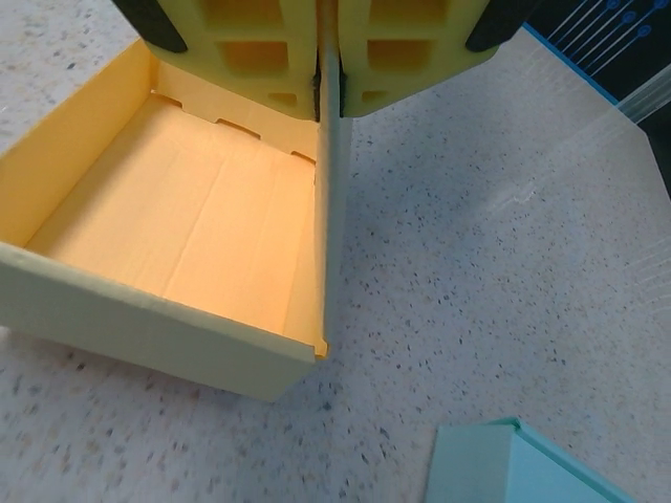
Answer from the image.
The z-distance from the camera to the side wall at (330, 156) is 86 millimeters.
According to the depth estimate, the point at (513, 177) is 385 millimeters from the camera.
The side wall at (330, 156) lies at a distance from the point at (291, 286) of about 105 millimeters.
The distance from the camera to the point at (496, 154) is 391 millimeters.
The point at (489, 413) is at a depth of 230 millimeters.
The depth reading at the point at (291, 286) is 183 millimeters.
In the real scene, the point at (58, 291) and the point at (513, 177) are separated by 377 millimeters, point to point.
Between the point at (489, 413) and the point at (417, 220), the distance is 127 millimeters.
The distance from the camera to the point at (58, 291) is 105 millimeters.
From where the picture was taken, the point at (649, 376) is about 332 millimeters away.
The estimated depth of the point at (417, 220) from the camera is 282 millimeters.
